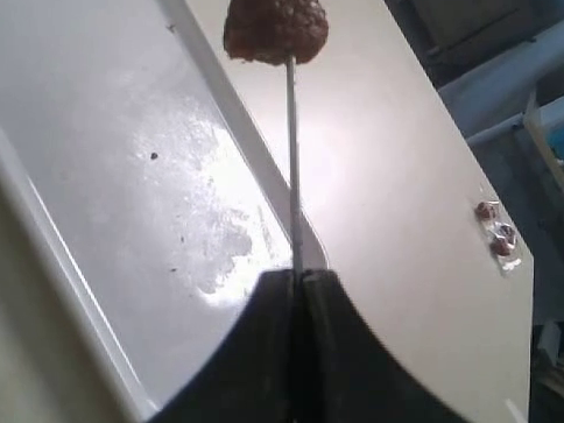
For this image, is the surface at (463, 107) less than 40 inches away from the camera?
No
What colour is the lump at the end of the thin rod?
Dark reddish-brown
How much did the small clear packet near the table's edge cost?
Can't tell from the photo
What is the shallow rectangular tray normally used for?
Holding or carrying things
